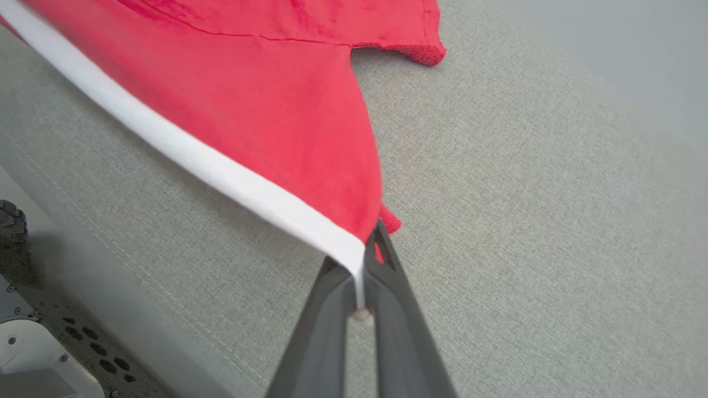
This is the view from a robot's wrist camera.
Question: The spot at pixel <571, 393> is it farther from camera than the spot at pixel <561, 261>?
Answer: no

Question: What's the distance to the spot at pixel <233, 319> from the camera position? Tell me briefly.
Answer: Roughly 0.200 m.

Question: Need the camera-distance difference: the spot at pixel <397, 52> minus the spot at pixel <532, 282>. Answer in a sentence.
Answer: The spot at pixel <397, 52> is farther by 0.057 m.

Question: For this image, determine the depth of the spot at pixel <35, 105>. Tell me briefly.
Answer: Around 0.221 m.

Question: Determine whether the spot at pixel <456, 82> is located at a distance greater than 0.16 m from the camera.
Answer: yes

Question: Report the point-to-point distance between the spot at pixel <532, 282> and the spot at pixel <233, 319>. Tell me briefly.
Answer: Close to 0.220 m.

